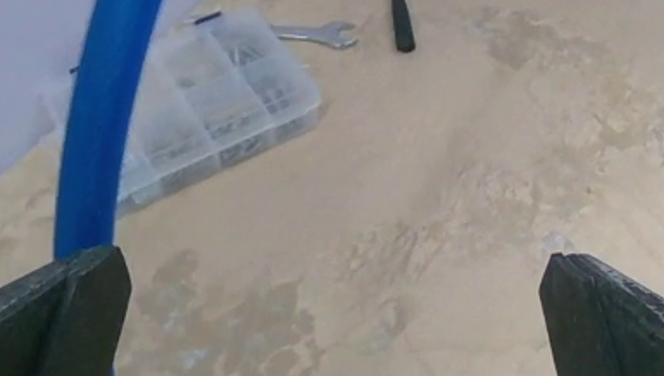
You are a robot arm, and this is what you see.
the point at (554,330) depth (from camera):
0.14 m
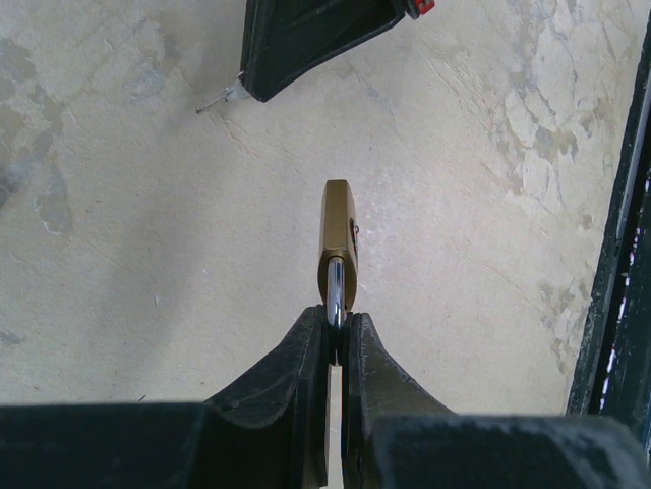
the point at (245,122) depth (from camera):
0.25 m
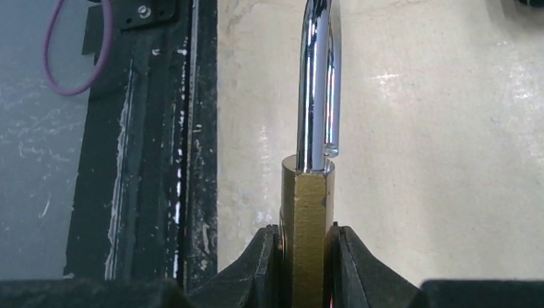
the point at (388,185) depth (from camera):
0.31 m
